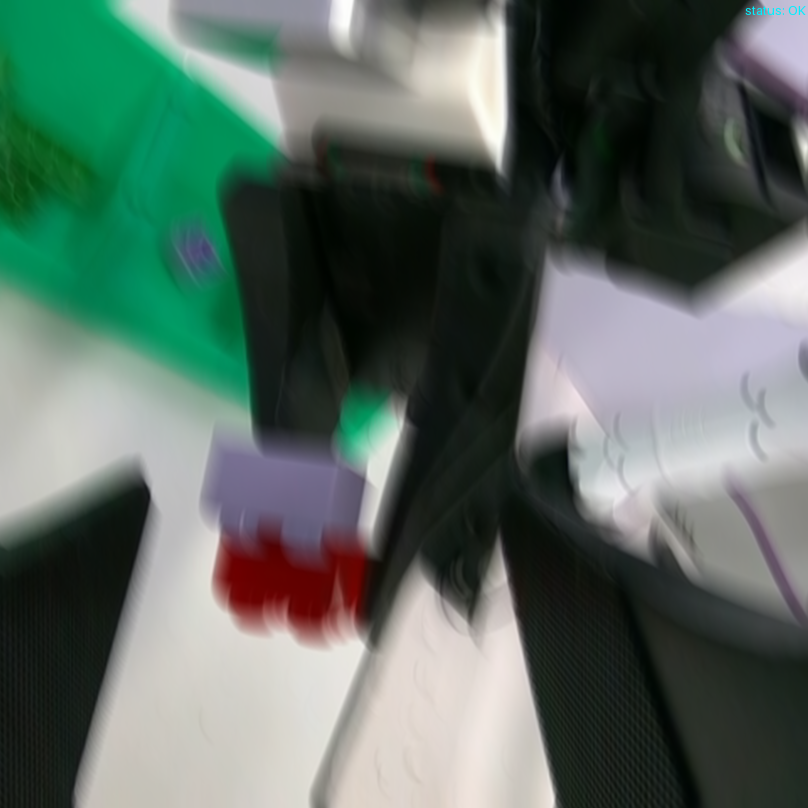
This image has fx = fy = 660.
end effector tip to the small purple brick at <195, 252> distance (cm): 37.5
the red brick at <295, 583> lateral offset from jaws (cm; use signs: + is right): -0.7
